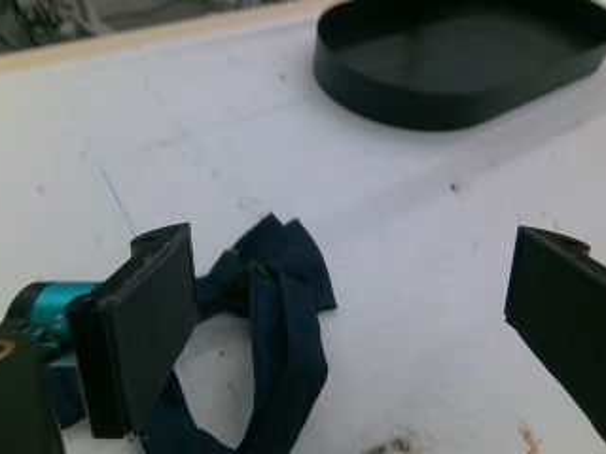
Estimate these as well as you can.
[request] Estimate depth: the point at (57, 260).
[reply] 195 mm.
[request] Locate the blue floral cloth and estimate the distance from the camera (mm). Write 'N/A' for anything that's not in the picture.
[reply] N/A
